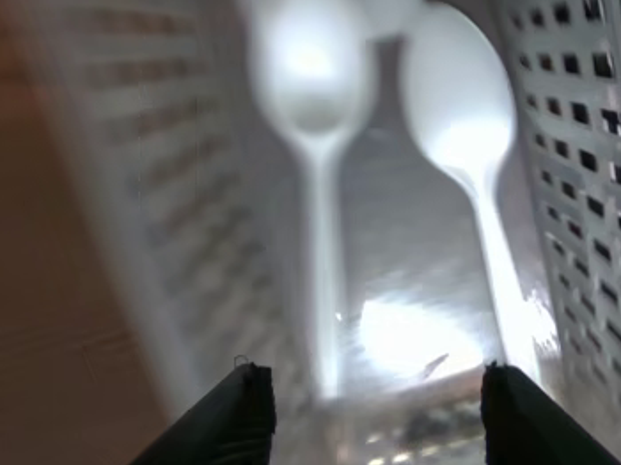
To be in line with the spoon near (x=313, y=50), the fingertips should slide 20mm to the left.
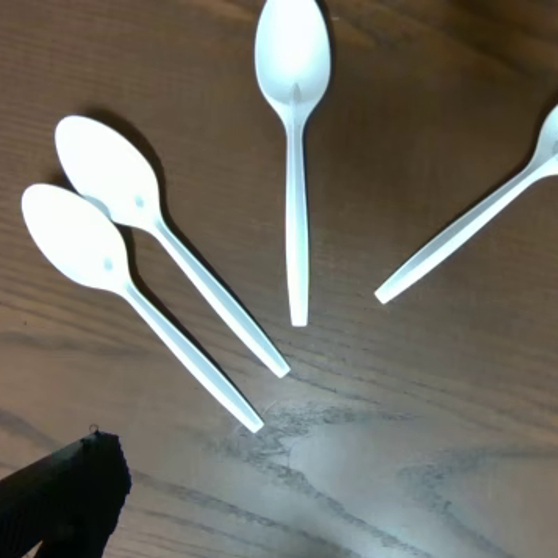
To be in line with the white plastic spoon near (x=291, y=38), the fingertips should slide 31mm to the left.
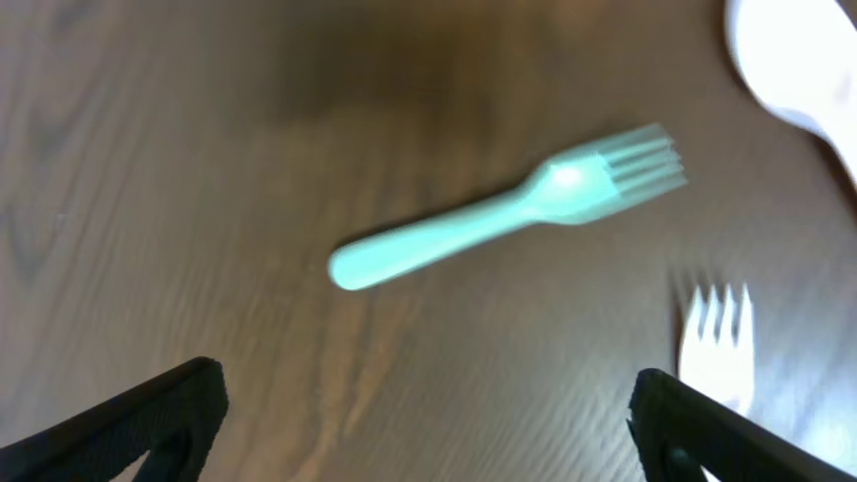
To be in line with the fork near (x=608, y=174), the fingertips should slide 74mm to the right.
